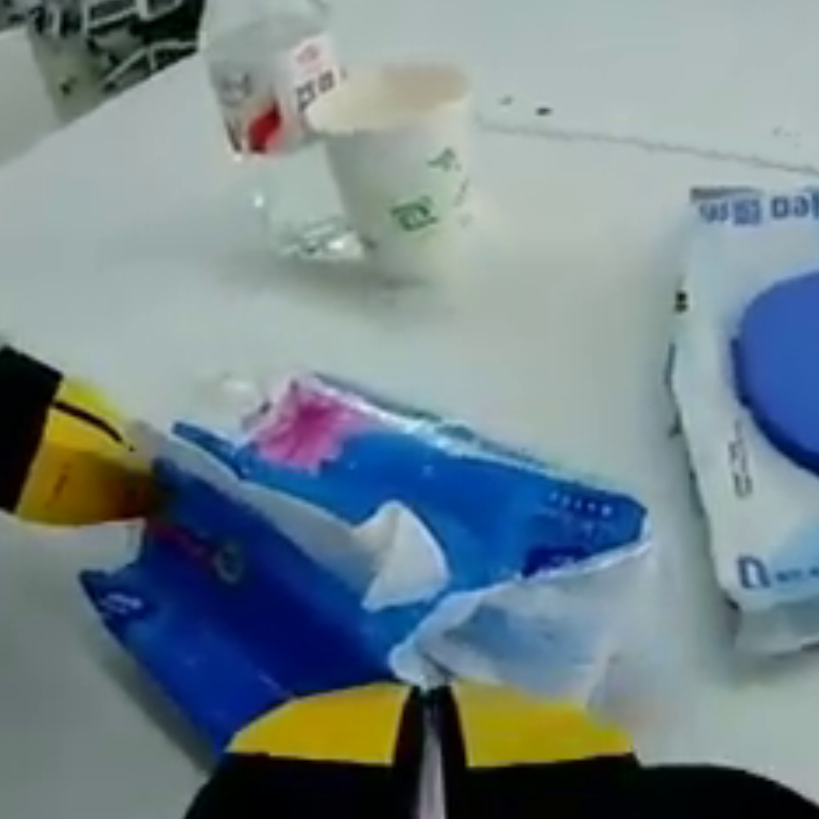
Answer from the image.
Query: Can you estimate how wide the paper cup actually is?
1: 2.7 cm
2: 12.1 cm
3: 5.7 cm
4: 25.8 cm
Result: 3
